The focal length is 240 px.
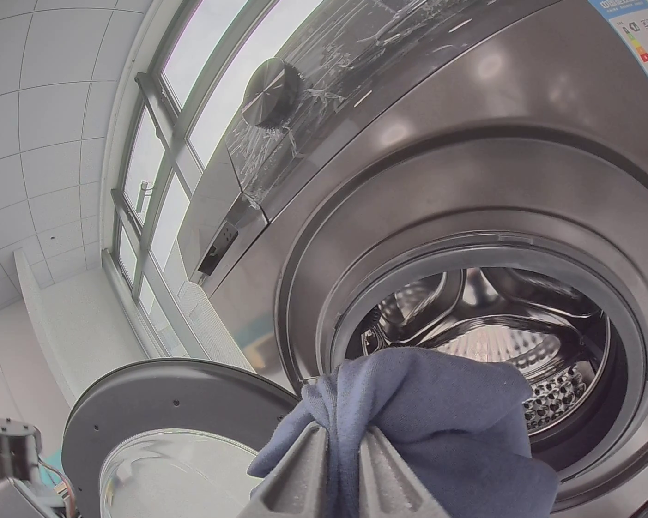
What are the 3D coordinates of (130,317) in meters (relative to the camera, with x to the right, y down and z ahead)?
(-2.964, 0.788, 2.998)

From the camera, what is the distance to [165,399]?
22.1 cm

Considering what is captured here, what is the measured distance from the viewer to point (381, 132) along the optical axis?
15.0 centimetres

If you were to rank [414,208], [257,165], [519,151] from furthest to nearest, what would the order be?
[257,165], [414,208], [519,151]

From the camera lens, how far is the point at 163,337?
284.6cm

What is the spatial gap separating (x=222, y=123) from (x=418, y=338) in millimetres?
1530

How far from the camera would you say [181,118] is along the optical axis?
143.7cm

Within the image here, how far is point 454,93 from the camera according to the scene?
0.390 feet

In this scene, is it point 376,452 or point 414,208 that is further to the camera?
point 414,208

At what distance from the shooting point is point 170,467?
182 millimetres

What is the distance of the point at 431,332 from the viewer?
1.569ft

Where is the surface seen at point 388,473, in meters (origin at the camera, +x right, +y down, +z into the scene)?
(0.016, 0.056, 0.046)

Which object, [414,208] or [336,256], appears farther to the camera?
[336,256]

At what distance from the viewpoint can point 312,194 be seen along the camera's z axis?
0.635 feet

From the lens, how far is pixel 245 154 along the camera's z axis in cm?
21.7

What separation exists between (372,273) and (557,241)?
13.6 cm

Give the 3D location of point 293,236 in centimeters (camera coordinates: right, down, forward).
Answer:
(-2.7, -2.1, 22.0)

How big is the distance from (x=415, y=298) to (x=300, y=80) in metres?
0.441

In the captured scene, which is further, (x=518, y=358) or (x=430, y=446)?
(x=518, y=358)

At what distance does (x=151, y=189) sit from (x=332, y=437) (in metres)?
2.573

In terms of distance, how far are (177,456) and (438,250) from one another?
0.345m

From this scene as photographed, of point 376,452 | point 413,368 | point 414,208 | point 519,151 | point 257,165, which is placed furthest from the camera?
point 257,165

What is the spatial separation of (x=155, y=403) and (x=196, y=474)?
0.095 metres
